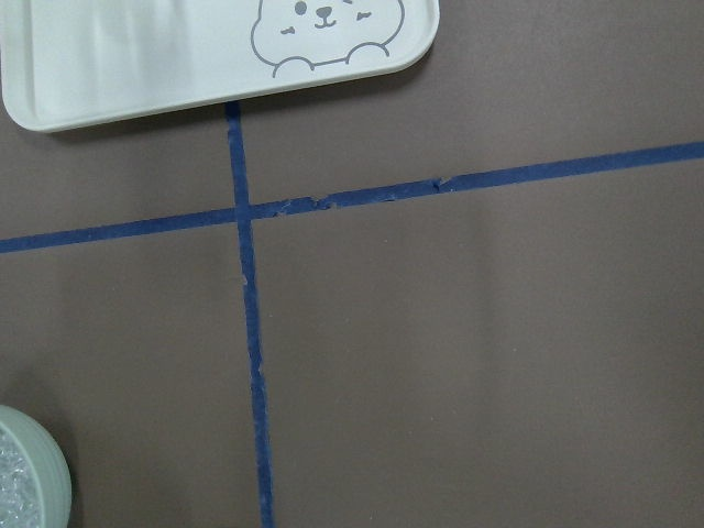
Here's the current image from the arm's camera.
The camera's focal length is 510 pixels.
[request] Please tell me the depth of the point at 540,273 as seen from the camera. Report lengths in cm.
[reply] Its depth is about 31.1 centimeters.
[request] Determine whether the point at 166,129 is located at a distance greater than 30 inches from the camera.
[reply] no
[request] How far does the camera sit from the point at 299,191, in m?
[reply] 0.338 meters.
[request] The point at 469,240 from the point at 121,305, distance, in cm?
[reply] ~24.1 centimeters
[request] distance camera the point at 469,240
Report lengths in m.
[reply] The point at 469,240 sits about 0.319 meters away.
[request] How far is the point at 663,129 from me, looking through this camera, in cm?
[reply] I'd estimate 30.4 centimeters.
